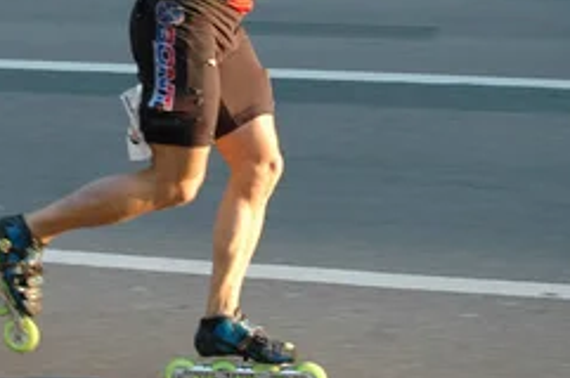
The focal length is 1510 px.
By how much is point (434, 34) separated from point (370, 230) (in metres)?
4.80

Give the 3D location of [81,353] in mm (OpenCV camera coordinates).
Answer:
(-657, 531, 4871)

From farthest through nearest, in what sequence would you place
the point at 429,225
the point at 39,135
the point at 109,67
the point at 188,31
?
1. the point at 109,67
2. the point at 39,135
3. the point at 429,225
4. the point at 188,31

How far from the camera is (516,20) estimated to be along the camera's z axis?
37.7ft

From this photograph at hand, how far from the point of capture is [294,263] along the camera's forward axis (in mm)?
5808

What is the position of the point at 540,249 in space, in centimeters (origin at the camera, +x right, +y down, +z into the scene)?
(100, 23, 605)

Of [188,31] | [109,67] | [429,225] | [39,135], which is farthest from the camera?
[109,67]

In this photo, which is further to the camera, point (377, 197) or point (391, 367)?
point (377, 197)

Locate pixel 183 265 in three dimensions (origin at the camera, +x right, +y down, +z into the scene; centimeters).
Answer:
(-39, 29, 577)

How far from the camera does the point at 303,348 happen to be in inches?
194

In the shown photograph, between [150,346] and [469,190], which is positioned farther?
[469,190]

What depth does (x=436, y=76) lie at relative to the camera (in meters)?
9.33

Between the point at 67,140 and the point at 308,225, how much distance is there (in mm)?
1895

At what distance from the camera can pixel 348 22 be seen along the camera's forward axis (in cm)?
1133

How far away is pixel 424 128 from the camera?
8018 mm

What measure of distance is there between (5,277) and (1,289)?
5 centimetres

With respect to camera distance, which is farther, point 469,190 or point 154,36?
point 469,190

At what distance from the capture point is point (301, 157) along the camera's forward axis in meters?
7.42

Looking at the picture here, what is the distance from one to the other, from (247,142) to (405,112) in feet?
13.0

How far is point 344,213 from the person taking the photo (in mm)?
6500

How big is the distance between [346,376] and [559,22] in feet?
23.5

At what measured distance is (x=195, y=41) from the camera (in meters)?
4.32
